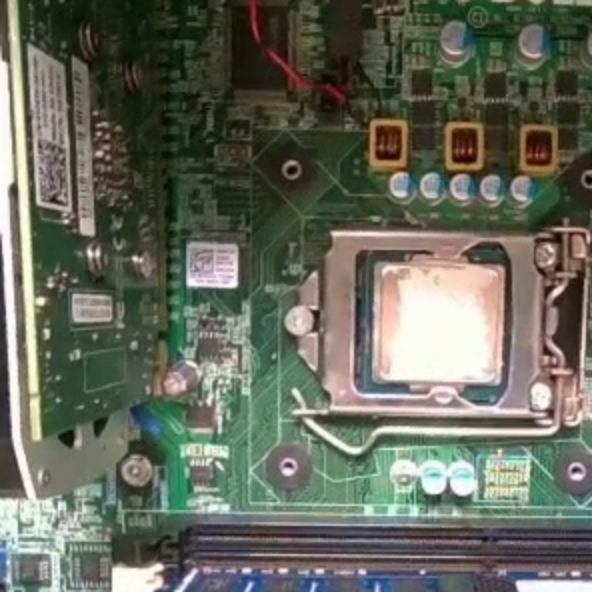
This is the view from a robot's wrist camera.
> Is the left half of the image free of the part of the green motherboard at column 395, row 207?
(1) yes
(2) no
1
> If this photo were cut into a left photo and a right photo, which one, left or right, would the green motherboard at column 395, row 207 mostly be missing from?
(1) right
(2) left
2
